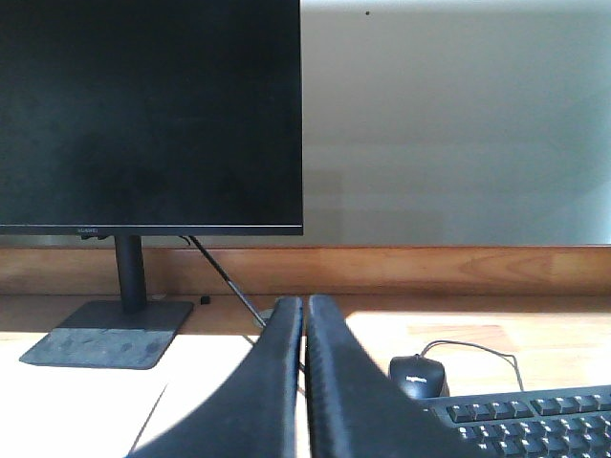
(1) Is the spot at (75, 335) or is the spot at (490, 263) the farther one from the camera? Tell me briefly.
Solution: The spot at (490, 263) is farther.
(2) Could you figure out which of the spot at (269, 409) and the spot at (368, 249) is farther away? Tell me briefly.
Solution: The spot at (368, 249) is the farther one.
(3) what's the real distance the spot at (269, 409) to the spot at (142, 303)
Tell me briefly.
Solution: That's roughly 27.6in.
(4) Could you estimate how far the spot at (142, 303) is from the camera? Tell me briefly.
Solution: I'd say 28.5in.
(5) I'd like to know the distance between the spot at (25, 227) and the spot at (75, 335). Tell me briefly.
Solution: Approximately 6.4in.
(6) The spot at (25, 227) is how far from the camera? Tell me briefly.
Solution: 23.7in or so.
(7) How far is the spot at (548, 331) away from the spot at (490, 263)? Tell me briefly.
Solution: roughly 5.4in
